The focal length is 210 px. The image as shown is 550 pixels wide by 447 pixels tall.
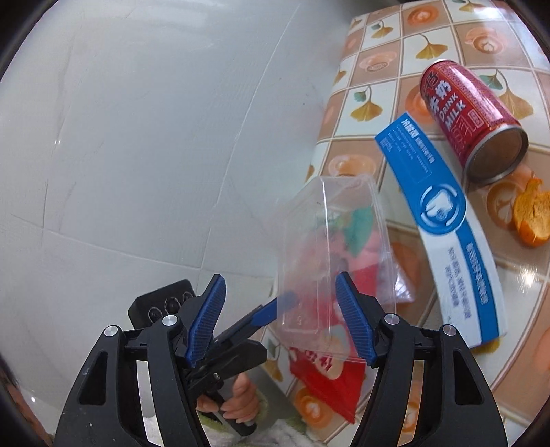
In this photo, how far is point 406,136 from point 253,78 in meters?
0.27

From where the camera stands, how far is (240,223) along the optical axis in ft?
1.09

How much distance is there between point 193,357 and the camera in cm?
6.0

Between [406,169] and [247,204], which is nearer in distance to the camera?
[406,169]

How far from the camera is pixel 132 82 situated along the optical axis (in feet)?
0.67

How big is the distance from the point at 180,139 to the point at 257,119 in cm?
12.7

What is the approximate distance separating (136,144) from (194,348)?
0.30 meters

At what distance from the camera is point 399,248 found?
6.98 inches

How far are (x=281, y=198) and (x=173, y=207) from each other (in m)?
0.17

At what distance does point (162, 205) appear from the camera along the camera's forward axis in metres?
0.27

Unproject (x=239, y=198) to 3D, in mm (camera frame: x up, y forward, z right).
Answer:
(44, 325, -65)

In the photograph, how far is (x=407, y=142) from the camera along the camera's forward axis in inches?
5.94

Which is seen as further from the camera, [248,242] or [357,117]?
[248,242]

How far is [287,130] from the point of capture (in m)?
0.34

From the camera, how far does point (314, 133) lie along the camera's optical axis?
1.183ft

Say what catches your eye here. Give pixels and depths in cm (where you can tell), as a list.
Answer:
- container [329, 254]
- red milk can [471, 116]
- white wall [137, 137]: 23.4 cm
- orange peel [530, 220]

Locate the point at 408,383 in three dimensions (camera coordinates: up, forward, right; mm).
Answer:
(-47, 42, 38)

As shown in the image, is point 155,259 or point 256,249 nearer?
point 155,259
